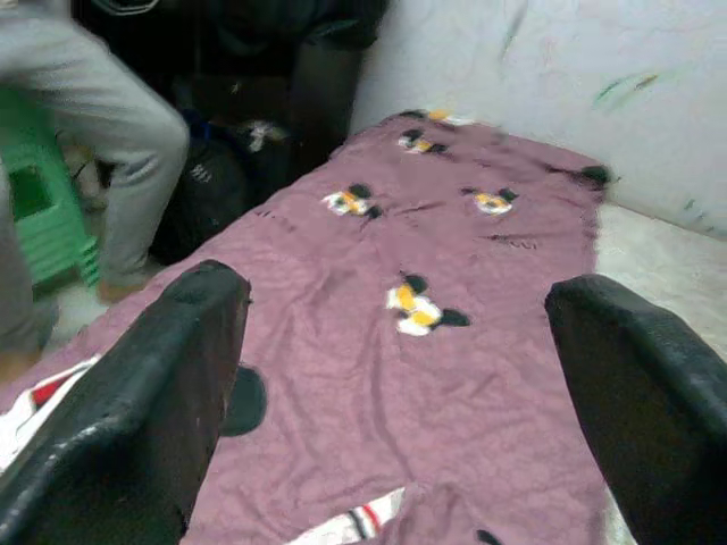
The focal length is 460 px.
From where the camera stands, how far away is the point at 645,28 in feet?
3.55

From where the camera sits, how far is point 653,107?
3.748 feet

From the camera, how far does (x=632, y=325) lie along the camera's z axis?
0.242ft

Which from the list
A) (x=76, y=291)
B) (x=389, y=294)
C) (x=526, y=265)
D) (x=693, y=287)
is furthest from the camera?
(x=76, y=291)

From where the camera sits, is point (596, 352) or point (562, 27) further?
point (562, 27)

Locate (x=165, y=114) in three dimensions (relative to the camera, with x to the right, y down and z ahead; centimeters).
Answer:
(-39.3, -30.6, 92.4)

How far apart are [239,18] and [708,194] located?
1.21 m

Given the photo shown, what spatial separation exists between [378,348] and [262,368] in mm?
146

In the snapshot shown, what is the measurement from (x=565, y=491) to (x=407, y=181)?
70.1 cm

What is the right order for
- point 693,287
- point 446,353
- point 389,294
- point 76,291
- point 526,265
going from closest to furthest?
point 446,353 < point 389,294 < point 526,265 < point 693,287 < point 76,291

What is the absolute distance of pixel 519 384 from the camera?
57.9 centimetres

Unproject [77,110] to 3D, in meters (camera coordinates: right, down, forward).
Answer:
(-0.534, -0.295, 0.872)

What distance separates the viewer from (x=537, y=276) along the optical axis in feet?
2.62

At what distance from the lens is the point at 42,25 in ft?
2.79

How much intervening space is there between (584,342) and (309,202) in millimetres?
816

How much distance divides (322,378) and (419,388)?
0.12 metres

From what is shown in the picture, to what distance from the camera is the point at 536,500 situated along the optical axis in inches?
17.44

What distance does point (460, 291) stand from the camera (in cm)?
72.8

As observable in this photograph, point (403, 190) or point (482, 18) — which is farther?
point (482, 18)

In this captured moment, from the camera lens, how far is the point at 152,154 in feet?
3.05

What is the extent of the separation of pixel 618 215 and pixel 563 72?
39.1 cm

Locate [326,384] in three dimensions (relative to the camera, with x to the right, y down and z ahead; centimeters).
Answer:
(-4.1, 13.0, 52.2)

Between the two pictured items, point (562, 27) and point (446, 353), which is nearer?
point (446, 353)
